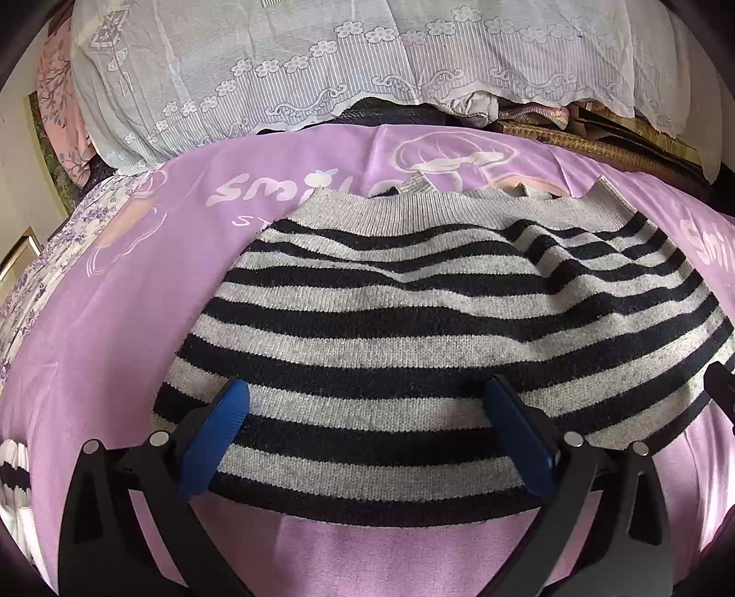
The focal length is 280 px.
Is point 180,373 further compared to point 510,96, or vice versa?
point 510,96

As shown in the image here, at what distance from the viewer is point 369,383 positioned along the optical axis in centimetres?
11.6

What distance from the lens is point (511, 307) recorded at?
130 mm

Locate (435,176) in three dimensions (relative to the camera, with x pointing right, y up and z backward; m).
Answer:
(0.075, 0.133, -0.274)

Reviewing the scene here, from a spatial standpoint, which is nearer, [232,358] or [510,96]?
[232,358]

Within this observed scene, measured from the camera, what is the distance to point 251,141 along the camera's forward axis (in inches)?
16.39

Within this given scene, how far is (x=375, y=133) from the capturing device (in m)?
0.358

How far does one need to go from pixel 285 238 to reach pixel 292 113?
453 mm

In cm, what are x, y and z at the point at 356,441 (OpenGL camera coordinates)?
(-0.3, -5.4, -9.9)

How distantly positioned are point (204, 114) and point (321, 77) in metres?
0.287

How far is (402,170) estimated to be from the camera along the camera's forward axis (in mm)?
287

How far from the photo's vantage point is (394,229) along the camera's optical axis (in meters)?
0.199

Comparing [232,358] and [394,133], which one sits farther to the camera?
[394,133]

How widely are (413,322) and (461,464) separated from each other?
6.7cm

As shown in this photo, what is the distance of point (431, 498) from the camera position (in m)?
0.083

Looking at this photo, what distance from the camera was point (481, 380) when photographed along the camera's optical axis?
0.107m

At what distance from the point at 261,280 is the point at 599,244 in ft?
0.778
